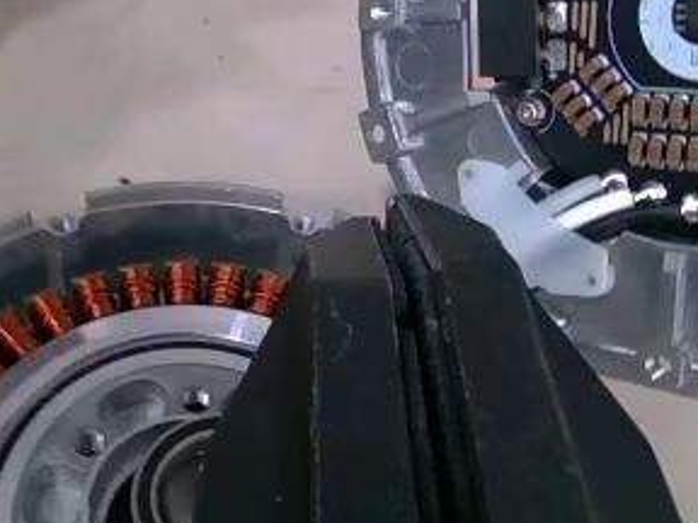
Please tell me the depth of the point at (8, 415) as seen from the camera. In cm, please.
~11.7 cm

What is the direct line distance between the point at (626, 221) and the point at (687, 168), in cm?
~0.9 cm

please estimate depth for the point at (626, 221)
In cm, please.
~11.4 cm

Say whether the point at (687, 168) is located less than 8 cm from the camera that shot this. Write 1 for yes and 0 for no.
0

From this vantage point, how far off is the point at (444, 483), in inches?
~2.5 in

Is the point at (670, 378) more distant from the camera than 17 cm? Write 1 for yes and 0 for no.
0

